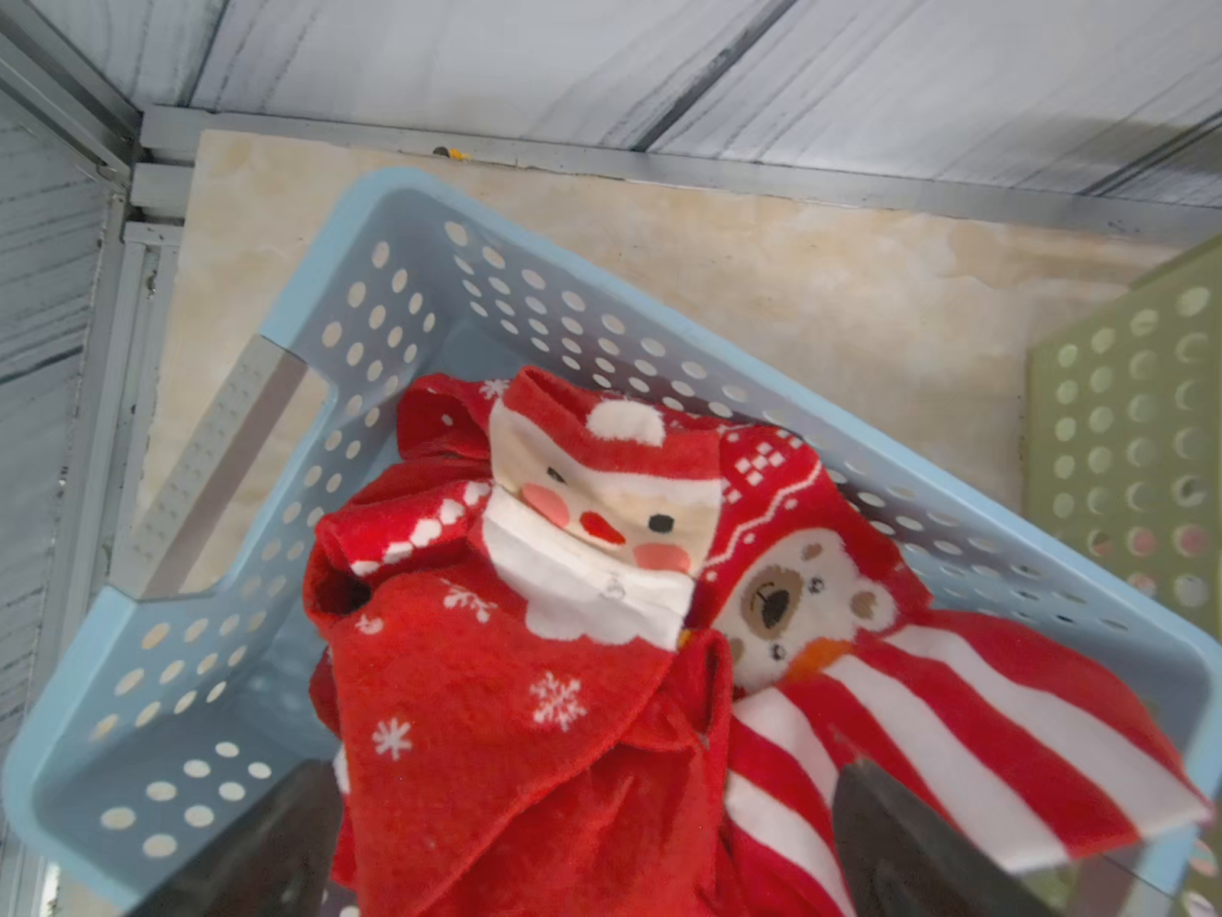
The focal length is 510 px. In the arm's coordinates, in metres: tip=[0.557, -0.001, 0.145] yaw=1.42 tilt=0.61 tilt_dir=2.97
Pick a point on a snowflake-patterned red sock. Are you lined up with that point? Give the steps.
Snowflake-patterned red sock: pixel (493, 716)
Where the gripper would land, going straight down: (568, 712)
Offset right in the image ≈ -0.020 m
Offset up in the image ≈ -0.001 m
Image right, in the arm's axes = (cos(yaw), sin(yaw)) = (cos(1.42), sin(1.42)) = (0.150, 0.989)
Image up, in the arm's axes = (-sin(yaw), cos(yaw)) = (-0.989, 0.150)
Move = offset right × image right + offset up × image up = -0.020 × (0.150, 0.989) + (-0.001) × (-0.989, 0.150) = (-0.002, -0.020) m
New position = tip + move = (0.557, -0.001) + (-0.002, -0.020) = (0.555, -0.021) m
Distance to move = √((-0.002)² + (-0.020)²) = 0.02010 m
Lined up (within 0.02 m)? 0.02010 ≥ 0.02, so no
